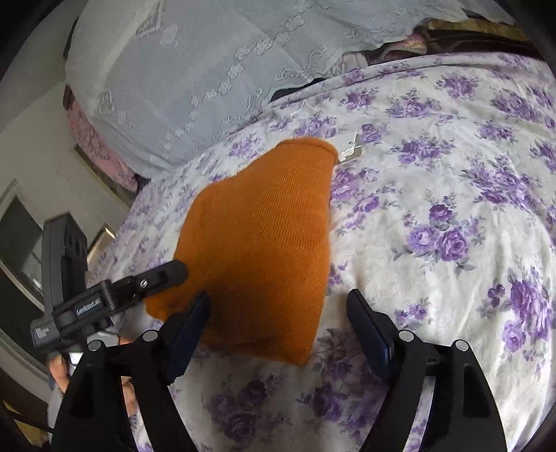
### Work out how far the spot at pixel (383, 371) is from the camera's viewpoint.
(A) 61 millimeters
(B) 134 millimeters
(A) 61 millimeters

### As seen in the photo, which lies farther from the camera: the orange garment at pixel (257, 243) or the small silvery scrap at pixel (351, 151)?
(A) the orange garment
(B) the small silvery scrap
(B) the small silvery scrap

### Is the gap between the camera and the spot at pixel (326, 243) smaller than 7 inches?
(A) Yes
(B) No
(A) Yes

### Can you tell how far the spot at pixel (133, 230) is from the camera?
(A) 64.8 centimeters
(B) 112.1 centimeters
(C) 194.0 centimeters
(A) 64.8 centimeters

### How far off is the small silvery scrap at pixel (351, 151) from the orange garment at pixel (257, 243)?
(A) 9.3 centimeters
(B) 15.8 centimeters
(B) 15.8 centimeters

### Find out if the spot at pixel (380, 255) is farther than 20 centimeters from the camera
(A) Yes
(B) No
(B) No

